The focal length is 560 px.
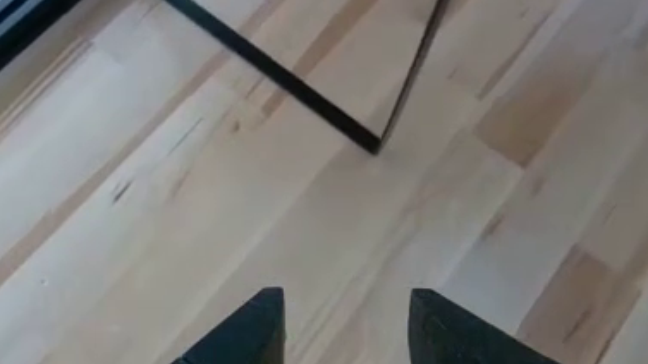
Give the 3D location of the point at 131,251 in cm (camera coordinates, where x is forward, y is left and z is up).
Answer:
(29.1, 10.3, -3.7)

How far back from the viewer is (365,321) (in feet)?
0.94

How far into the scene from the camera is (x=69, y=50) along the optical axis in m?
0.33

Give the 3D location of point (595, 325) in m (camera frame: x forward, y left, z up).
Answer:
(0.297, -0.145, -0.077)

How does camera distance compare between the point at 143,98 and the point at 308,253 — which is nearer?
the point at 308,253

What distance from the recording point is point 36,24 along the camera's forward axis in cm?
32.9

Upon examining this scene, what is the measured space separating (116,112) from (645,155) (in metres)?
0.31

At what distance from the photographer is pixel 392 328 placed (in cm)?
28.8

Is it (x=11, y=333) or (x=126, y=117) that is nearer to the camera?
(x=11, y=333)

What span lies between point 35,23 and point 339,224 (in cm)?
21.6

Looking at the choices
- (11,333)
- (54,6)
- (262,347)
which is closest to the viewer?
(262,347)

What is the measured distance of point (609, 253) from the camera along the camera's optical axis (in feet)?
1.02

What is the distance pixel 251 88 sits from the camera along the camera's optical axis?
332mm

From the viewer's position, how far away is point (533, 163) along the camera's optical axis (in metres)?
0.33

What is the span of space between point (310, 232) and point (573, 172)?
0.518 feet

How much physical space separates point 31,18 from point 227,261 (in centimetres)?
18.6

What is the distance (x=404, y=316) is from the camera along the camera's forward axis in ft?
0.95

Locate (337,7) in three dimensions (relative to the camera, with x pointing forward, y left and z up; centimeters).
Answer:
(35.8, -0.8, 10.9)

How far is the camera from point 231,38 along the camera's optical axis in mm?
343

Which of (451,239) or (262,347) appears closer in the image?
(262,347)

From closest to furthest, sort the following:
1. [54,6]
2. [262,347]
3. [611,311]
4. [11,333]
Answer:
1. [262,347]
2. [11,333]
3. [611,311]
4. [54,6]

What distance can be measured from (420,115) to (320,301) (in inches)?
4.93

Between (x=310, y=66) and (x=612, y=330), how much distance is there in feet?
0.74
